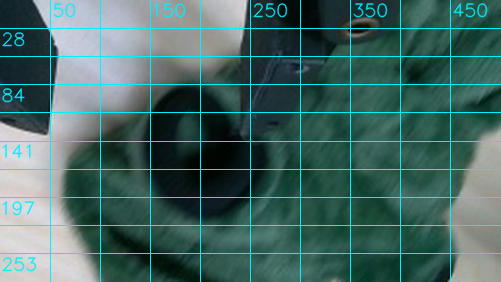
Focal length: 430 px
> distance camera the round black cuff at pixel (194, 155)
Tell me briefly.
It's roughly 14.8 cm from the lens.
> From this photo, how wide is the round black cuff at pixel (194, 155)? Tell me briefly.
4.1 cm
